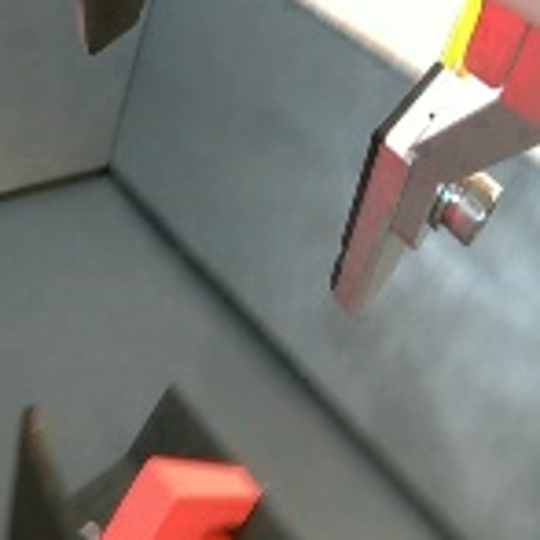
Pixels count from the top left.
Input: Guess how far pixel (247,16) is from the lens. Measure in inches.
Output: About 20.8 inches from the camera.
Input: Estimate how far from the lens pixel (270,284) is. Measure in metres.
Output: It's about 0.446 metres away.
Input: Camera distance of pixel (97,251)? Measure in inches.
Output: 17.2 inches from the camera.
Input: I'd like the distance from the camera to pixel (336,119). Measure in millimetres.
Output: Looks like 481 millimetres.
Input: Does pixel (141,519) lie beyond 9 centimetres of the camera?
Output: Yes
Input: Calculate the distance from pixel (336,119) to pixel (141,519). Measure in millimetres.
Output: Around 336 millimetres, point to point.
